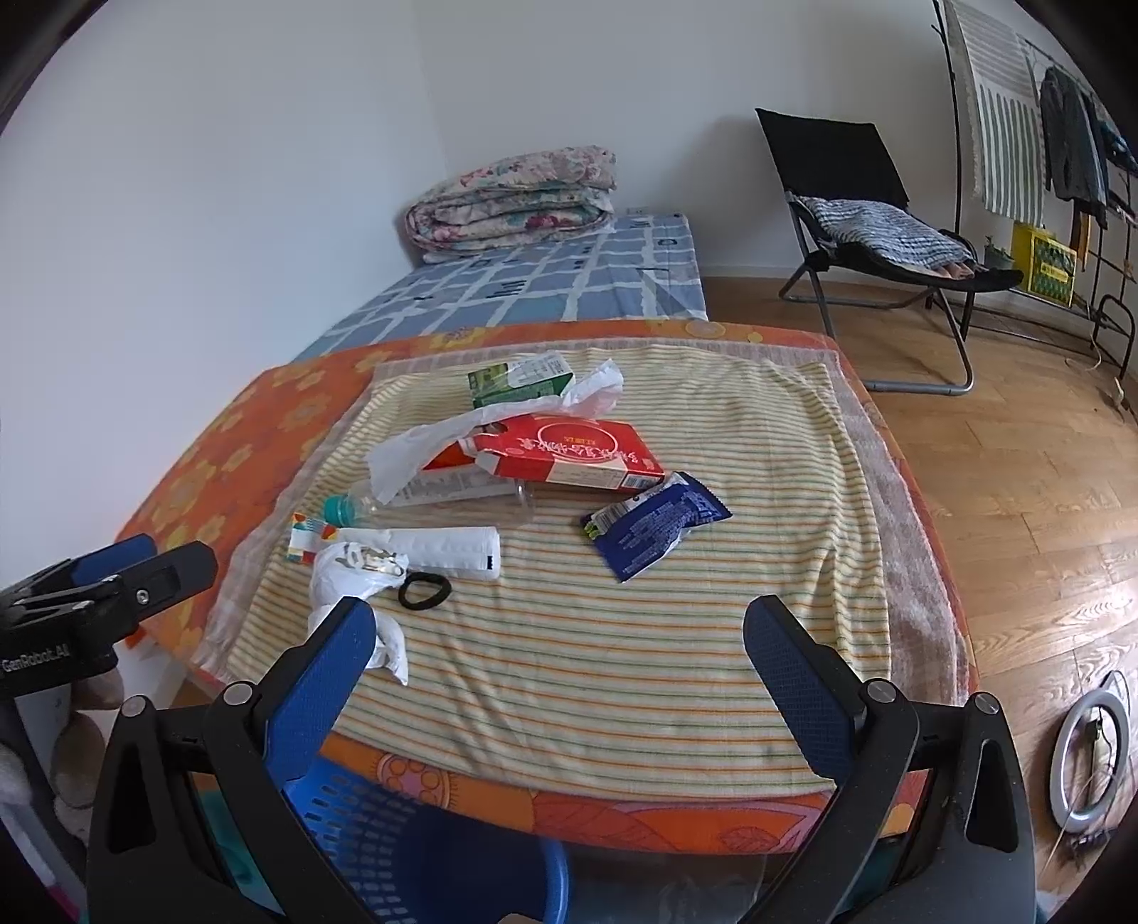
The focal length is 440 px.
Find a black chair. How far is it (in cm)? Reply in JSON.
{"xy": [835, 161], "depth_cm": 101.5}
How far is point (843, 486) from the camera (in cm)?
32.7
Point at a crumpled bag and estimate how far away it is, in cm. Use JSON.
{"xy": [356, 576], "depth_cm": 26.7}
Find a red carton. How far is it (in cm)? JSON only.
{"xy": [570, 452], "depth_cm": 31.5}
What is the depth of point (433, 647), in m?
0.28
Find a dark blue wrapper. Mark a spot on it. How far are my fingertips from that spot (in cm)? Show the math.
Where the fingertips would meet: pixel (562, 592), depth ≈ 12.9 cm
Dark blue wrapper: pixel (655, 527), depth ≈ 30.7 cm
Forward = object depth - fingertip depth = 30.7 - 12.9 = 17.8 cm
Right of the fingertips ≈ 6.8 cm
Down from the fingertips ≈ 0.3 cm
Total distance = √(forward² + right² + down²) = √(17.8² + 6.8² + 0.3²) = 19.1 cm
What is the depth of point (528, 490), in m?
0.38
